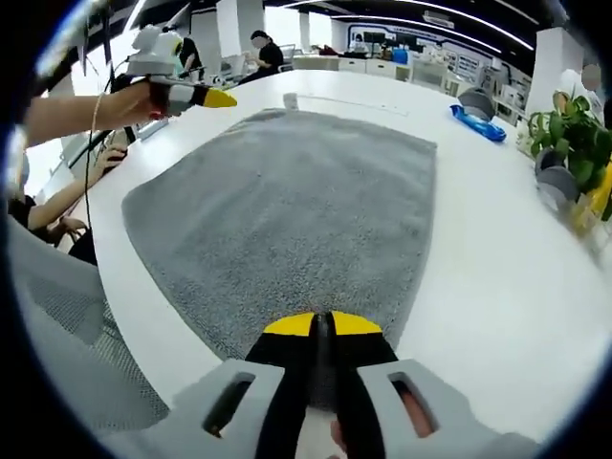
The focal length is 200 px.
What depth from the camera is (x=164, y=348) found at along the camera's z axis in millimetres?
101

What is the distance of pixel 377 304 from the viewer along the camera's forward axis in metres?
0.12

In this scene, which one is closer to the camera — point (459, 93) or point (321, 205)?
point (321, 205)

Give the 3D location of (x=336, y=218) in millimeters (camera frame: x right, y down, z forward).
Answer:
(17, -5, 173)

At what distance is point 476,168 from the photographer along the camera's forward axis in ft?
0.78

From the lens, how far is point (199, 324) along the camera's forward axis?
0.12 m

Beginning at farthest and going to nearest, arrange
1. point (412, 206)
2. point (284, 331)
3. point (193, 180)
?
point (193, 180), point (412, 206), point (284, 331)

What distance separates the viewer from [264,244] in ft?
0.52

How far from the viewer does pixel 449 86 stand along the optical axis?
5.273ft

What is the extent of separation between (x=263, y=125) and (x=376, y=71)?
253.6 centimetres

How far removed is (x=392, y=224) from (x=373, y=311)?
0.08 m

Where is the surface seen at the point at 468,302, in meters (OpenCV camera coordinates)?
(0.119, 0.062, 0.117)

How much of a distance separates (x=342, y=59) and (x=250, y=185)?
285.8 centimetres

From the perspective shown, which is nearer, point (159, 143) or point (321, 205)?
point (321, 205)

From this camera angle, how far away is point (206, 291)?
13.2 cm

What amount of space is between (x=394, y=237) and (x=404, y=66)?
110.89 inches

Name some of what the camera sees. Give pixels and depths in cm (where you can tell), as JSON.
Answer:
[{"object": "grey towel", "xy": [288, 211], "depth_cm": 18.0}, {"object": "white counter", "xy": [496, 249]}]

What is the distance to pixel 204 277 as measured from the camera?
0.14m
